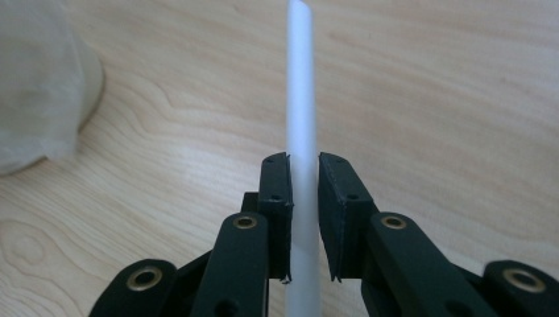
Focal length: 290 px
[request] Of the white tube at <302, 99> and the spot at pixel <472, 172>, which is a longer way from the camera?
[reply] the spot at pixel <472, 172>
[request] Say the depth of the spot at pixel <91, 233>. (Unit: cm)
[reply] about 16.6 cm
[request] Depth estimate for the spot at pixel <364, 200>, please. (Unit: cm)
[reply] about 7.2 cm
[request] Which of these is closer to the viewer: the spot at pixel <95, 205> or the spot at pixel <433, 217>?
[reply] the spot at pixel <433, 217>
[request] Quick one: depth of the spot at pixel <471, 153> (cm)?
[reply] about 15.6 cm
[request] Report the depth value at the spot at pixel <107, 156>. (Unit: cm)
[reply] about 19.0 cm
